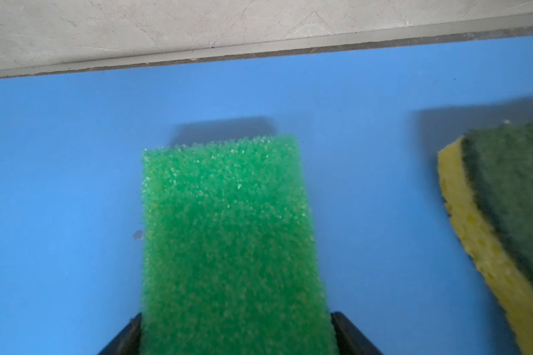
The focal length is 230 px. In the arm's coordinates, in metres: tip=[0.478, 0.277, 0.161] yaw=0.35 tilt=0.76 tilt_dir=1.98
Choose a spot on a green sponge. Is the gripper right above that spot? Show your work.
Green sponge: pixel (232, 256)
Spot straight below the gripper: (237, 322)
Error right in the image ≈ -0.001 m
Error up in the image ≈ 0.024 m
Image right, in the arm's axes = (cos(yaw), sin(yaw)) = (cos(0.35), sin(0.35)) = (0.939, 0.343)
Image up, in the arm's axes = (-sin(yaw), cos(yaw)) = (-0.343, 0.939)
Move = error right * image right + error up * image up = -0.001 * (0.939, 0.343) + 0.024 * (-0.343, 0.939) = (-0.009, 0.022) m
Target = tip + move = (0.478, 0.277) + (-0.009, 0.022) = (0.469, 0.299) m
Distance to move = sqrt((-0.009)^2 + 0.022^2) = 0.024 m
Lined up (within 0.02 m)? 0.024 >= 0.02, so no
